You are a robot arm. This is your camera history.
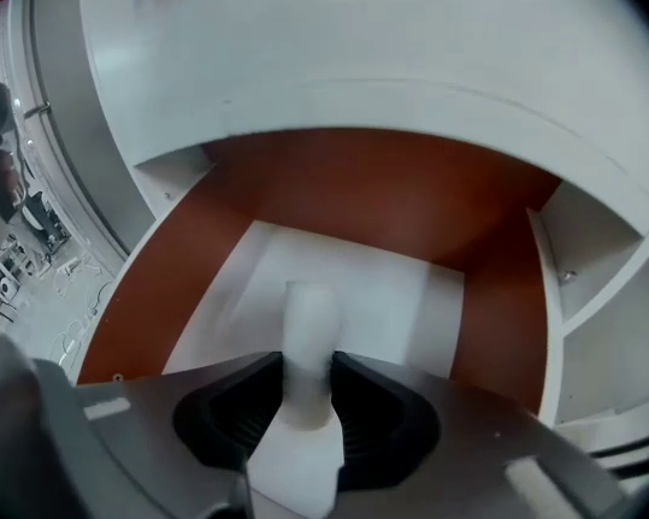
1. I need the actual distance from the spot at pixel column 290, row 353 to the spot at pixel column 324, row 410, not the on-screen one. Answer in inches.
1.9
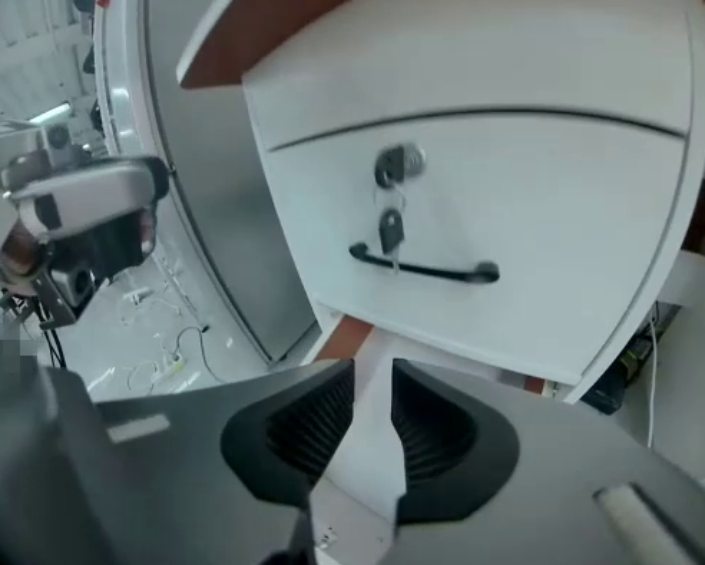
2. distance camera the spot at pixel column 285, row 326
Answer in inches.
30.5
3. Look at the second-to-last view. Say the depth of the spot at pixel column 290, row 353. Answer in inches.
3.8
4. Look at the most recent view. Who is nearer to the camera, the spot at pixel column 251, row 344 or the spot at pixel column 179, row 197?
spot at pixel column 179, row 197
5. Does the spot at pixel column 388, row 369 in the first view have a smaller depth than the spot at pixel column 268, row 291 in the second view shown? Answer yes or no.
Yes.
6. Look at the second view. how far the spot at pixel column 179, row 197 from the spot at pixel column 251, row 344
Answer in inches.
18.9
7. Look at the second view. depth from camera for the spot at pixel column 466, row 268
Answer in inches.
6.0
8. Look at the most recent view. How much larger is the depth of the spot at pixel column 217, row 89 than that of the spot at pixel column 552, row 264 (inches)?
10.5
